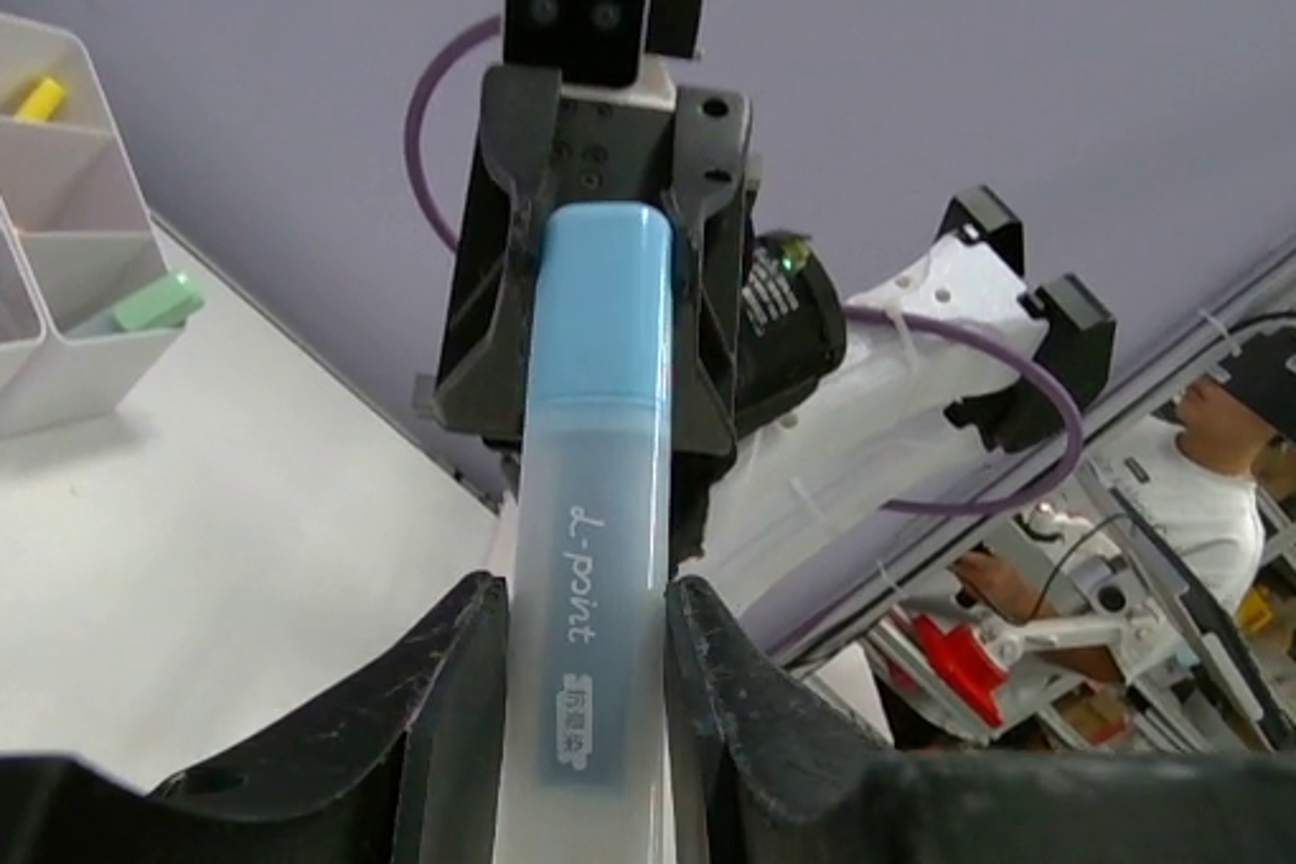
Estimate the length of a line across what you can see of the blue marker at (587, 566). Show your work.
Real size ~ 2.1 cm
Edge pixels: (516, 562), (663, 571)
Size in pixels = sqrt((663 - 516)**2 + (571 - 562)**2) = 147 px
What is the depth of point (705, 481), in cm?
38.6
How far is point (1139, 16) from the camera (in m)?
0.69
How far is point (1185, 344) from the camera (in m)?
0.79
